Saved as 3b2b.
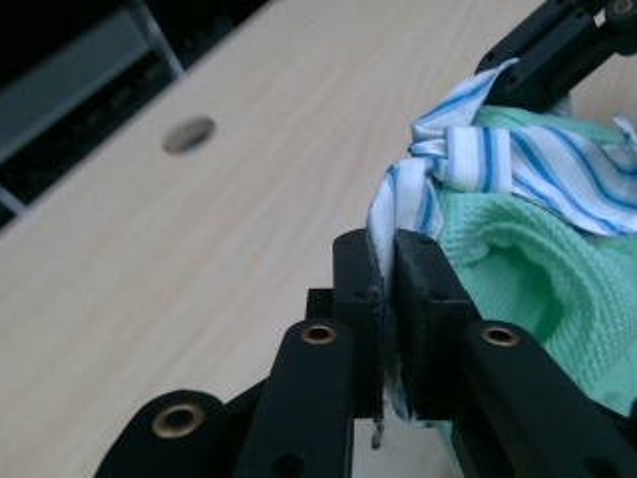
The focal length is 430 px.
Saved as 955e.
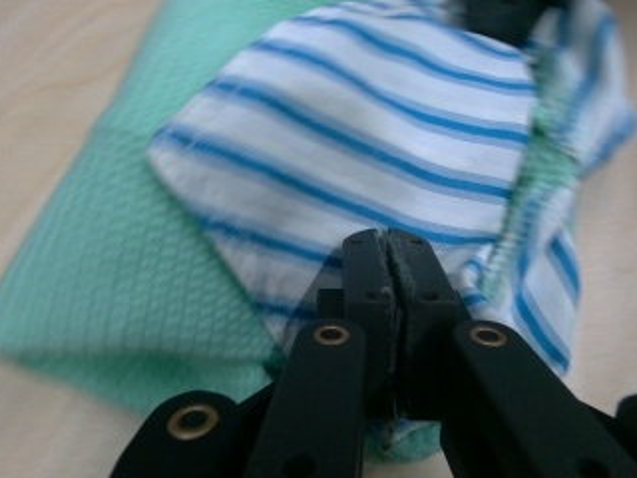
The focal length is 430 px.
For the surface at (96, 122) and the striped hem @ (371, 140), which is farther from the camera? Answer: The surface at (96, 122).
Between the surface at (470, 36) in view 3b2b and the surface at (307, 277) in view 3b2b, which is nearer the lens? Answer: The surface at (307, 277) in view 3b2b.
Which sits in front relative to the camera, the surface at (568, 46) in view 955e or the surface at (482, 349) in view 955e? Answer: The surface at (482, 349) in view 955e.
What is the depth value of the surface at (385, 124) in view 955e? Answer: 9.7 cm.
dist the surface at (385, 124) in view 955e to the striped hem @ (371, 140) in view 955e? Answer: 0.5 cm.
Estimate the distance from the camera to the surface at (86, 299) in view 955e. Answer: 9.8 cm.
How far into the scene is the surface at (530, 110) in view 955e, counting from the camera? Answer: 9.5 cm.
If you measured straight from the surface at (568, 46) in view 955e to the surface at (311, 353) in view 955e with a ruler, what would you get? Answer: 8.8 cm.
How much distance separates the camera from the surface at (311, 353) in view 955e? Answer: 6.5 cm.
